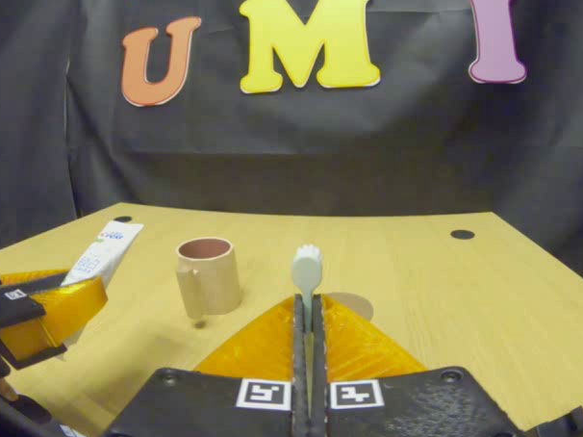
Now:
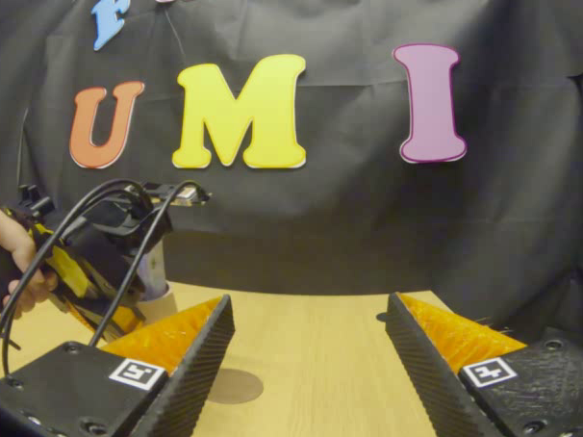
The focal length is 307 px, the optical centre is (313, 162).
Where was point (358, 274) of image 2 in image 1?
[431, 190]
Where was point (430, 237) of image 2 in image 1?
[496, 156]
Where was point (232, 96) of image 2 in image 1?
[300, 22]
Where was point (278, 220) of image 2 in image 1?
[355, 138]
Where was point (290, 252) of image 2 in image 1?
[366, 170]
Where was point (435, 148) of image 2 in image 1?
[499, 71]
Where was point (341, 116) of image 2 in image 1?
[411, 39]
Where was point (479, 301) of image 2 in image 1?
[540, 223]
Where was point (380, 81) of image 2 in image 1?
[445, 9]
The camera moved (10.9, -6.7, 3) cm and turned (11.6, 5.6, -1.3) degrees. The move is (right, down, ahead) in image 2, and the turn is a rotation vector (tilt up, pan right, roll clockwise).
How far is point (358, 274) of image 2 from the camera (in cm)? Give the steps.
Match in image 1: (431, 190)
Lens distortion: too large to triangulate
Estimated depth ≈ 67.2 cm
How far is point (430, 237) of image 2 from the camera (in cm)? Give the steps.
Match in image 1: (496, 156)
Lens distortion: too large to triangulate
Estimated depth ≈ 65.0 cm
